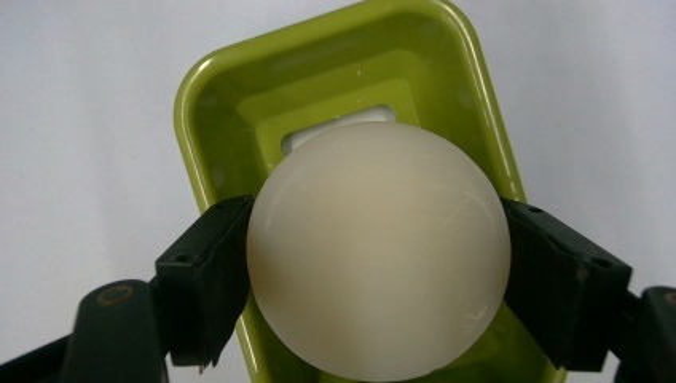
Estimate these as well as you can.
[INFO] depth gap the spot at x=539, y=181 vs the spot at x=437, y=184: 6.0 cm
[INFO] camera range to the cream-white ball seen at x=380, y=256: 7.4 cm
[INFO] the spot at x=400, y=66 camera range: 12.1 cm
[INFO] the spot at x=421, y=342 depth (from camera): 7.5 cm
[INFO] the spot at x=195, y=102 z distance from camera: 10.3 cm
